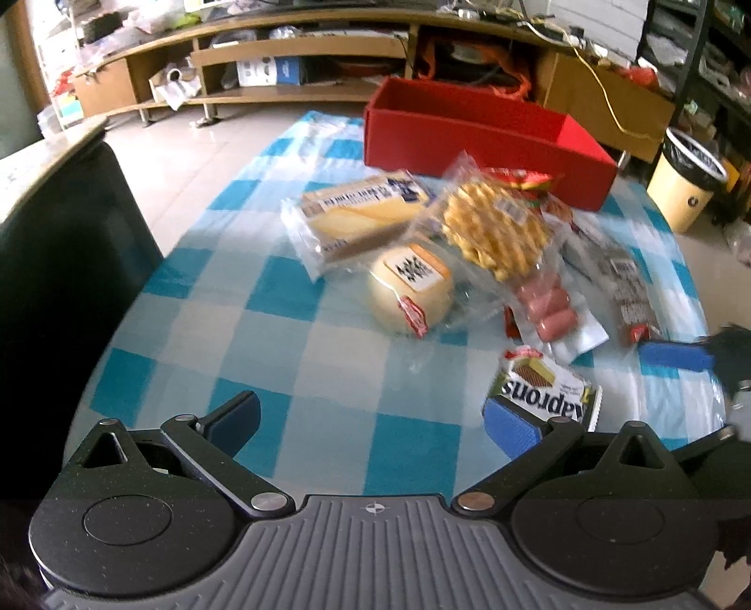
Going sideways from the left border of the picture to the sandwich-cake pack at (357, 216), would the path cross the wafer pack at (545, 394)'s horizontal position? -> no
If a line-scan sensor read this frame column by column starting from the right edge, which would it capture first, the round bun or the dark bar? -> the dark bar
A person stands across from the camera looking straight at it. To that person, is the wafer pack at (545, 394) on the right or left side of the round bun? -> left
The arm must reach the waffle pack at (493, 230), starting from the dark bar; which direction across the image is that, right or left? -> left
